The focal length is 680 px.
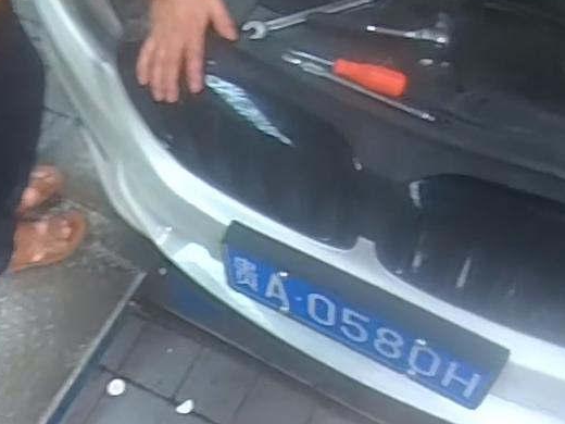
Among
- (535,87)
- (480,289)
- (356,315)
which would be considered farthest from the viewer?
(356,315)

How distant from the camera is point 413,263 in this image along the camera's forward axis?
3.111 feet

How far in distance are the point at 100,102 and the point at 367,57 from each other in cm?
54.6

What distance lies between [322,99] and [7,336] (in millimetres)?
1047

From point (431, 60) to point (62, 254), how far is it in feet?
3.48

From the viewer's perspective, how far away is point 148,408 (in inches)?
60.91

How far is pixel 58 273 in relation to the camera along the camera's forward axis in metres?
1.59

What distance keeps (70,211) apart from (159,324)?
13.93 inches

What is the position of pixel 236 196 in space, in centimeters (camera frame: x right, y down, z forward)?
(-7.1, -2.4, 103.9)

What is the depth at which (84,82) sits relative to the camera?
1.23 meters

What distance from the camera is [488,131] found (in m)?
0.83

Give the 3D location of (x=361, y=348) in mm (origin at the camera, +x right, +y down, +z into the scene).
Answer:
(123, 213, 1053)

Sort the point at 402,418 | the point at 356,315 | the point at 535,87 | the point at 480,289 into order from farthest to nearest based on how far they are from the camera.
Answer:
the point at 402,418
the point at 356,315
the point at 480,289
the point at 535,87

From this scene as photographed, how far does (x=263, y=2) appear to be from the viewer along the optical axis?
3.169 feet

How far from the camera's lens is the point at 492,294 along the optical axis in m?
0.92

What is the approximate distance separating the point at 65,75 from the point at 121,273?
0.47 metres

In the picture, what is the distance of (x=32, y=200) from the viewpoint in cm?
160.4

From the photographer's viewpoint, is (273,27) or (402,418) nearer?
(273,27)

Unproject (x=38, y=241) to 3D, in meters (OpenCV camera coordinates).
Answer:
(-0.572, 0.070, 1.589)

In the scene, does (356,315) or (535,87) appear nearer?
(535,87)

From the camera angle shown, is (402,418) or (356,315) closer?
(356,315)

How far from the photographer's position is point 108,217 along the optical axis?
1.63m

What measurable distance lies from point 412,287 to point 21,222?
40.90 inches
